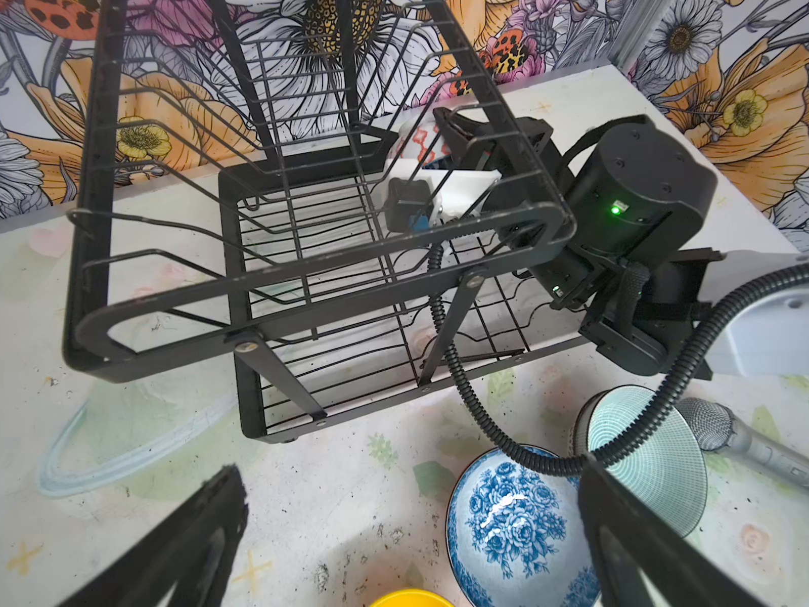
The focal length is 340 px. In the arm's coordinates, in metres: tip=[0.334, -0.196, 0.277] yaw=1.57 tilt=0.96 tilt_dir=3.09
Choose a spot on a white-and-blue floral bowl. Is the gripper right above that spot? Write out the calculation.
White-and-blue floral bowl: pixel (514, 527)
Where the gripper would land: (389, 488)
Error right in the picture ≈ 0.109 m
Error up in the picture ≈ -0.029 m
Picture right, in the arm's axes = (cos(yaw), sin(yaw)) = (cos(1.57), sin(1.57)) = (0.001, 1.000)
Picture up, in the arm's axes = (-sin(yaw), cos(yaw)) = (-1.000, 0.001)
Move = error right * picture right + error up * picture up = 0.109 * (0.001, 1.000) + (-0.029) * (-1.000, 0.001) = (0.029, 0.109) m
Target = tip + move = (0.334, -0.196) + (0.029, 0.109) = (0.363, -0.087) m
Distance to move = sqrt(0.029^2 + 0.109^2) = 0.113 m
Lined up (within 0.02 m)? 0.113 >= 0.02, so no
